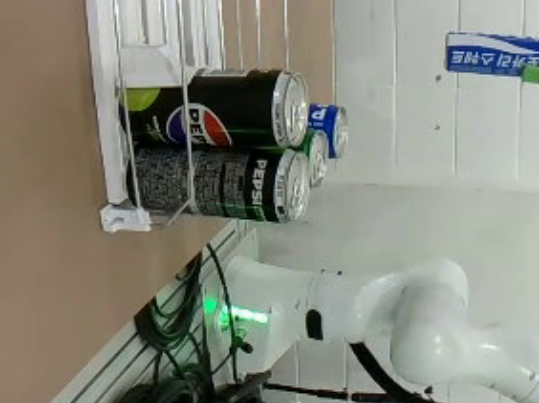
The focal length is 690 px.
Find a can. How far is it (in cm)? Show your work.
Position in the image: (236, 106)
Edge pixels: (127, 107), (306, 107)
Apparent size = 306 - 127 = 179 px
Real size: about 13.3 cm
Distance from the camera = focal length * real size / apparent size = 690 * 13.3 / 179 = 51.3 cm
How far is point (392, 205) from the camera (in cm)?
205.4
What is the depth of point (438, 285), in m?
1.045
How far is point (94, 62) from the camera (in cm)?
47.6
